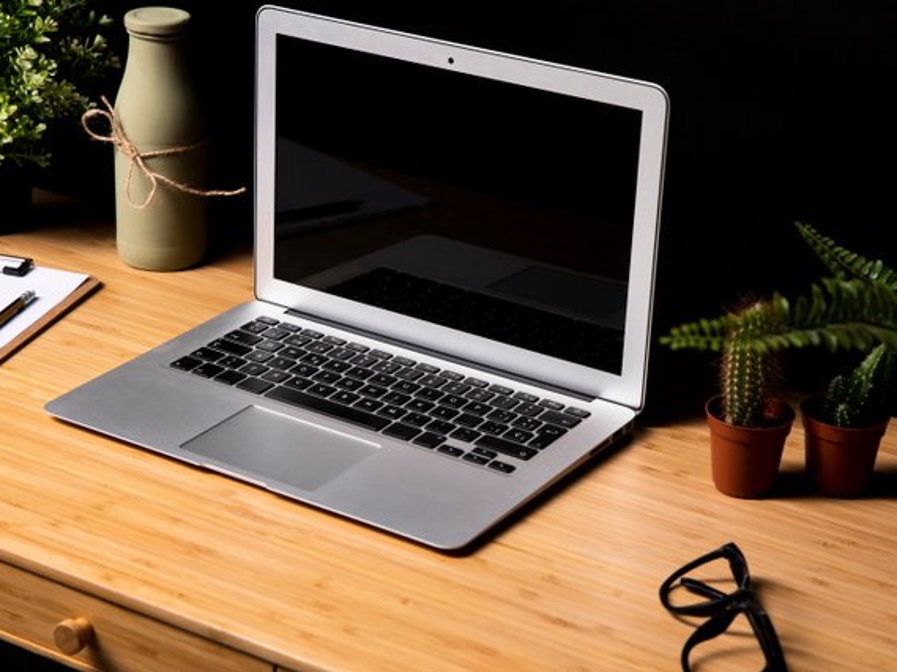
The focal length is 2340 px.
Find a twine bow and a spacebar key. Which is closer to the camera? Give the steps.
Twine bow: pixel (142, 158), depth ≈ 177.5 cm
Spacebar key: pixel (327, 407), depth ≈ 160.5 cm
Depths: 160.5 < 177.5
Answer: spacebar key
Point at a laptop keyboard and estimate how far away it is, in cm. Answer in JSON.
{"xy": [385, 393], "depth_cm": 162.2}
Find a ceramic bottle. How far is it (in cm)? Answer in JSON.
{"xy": [160, 145], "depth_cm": 177.0}
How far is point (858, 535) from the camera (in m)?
1.504
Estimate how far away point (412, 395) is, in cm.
161.8
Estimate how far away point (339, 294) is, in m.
1.704
